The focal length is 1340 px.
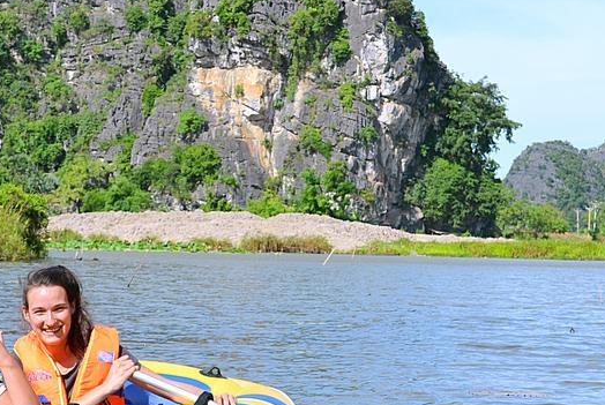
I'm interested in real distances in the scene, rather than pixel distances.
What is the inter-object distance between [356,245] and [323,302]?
153ft

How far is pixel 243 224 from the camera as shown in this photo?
7842 centimetres

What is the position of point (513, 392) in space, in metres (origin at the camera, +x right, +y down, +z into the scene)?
(2.03, 1.85, 13.11)

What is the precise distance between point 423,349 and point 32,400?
36.3 ft

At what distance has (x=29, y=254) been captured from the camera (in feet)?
127

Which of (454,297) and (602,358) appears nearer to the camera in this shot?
(602,358)

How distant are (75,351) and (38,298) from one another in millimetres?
463

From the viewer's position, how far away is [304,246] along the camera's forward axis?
6928cm

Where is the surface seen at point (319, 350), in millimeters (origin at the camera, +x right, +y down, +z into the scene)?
(203, 1824, 16574)

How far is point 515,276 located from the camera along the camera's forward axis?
43441mm

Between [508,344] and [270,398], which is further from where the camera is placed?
[508,344]

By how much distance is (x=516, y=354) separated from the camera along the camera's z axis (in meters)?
17.0

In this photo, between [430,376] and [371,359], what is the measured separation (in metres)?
1.60

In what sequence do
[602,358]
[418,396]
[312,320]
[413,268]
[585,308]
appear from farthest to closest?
[413,268] > [585,308] > [312,320] > [602,358] > [418,396]

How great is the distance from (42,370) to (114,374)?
393 mm

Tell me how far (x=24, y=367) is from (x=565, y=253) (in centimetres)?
6140

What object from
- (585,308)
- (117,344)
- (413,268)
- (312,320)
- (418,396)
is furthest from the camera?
(413,268)

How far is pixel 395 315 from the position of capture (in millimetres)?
23328

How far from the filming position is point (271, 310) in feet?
76.9

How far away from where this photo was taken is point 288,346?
16742 millimetres

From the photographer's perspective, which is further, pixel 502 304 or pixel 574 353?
pixel 502 304

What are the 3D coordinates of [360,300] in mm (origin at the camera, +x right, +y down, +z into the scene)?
(1187, 2013, 27578)

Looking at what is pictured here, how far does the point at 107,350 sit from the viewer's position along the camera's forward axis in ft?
23.9
